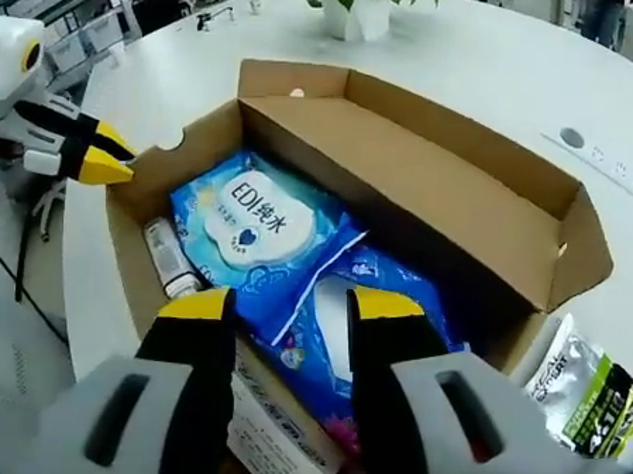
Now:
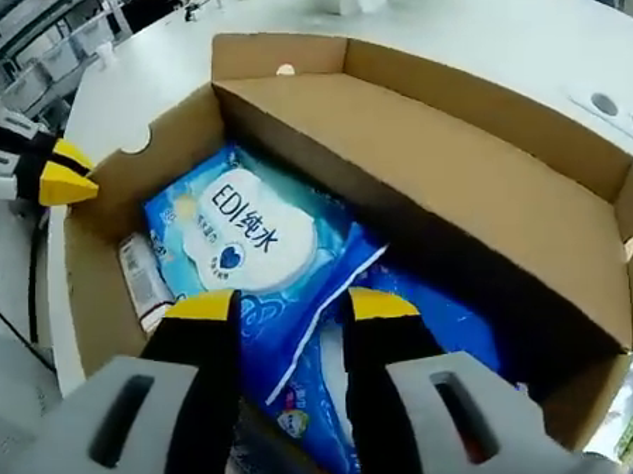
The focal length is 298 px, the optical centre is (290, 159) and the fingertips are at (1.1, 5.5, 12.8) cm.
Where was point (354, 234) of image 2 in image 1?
[343, 221]
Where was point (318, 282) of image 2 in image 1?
[315, 255]
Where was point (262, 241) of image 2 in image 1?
[274, 225]
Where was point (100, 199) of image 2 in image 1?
[133, 185]
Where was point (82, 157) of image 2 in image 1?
[125, 143]
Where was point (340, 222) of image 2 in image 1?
[333, 212]
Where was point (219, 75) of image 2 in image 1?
[244, 93]
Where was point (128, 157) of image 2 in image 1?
[162, 153]
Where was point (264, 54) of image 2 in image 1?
[281, 78]
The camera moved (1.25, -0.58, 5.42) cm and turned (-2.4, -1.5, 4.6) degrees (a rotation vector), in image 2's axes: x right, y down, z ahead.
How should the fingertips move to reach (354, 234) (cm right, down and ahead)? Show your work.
In image 1: (343, 221)
Lens distortion: too large to triangulate
Estimated depth ≈ 13.4 cm
Right of the camera ≈ 3.0 cm
Down from the camera ≈ 3.5 cm
From the fingertips = (right, down, depth) − fingertips = (3.0, 3.5, 13.4) − (1.1, 5.5, 12.8) = (1.9, -2.0, 0.6) cm
Between the fingers? no
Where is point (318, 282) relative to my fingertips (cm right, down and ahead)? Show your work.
In image 1: (315, 255)
Lens distortion: small
Corrected for the turn = (315, 255) rotated by (2.4, 1.5, -4.6) degrees = (330, 239)
Shift in y = 239 − 282 = -43 px
Pixels from centre = 239 − 159 = 80 px
Depth = (focal length × move down − pixels from centre × move ahead) / shift = (298 × (-0.58) − 80 × 5.42) / (-43) = (-172.84 − 433.6) / (-43) = -606.44 / (-43) = 14.1 cm
Right of the camera ≈ 1.4 cm
Down from the camera ≈ 6.2 cm
From the fingertips = (right, down, depth) − fingertips = (1.4, 6.2, 14.1) − (1.1, 5.5, 12.8) = (0.3, 0.7, 1.3) cm
Between the fingers? maybe
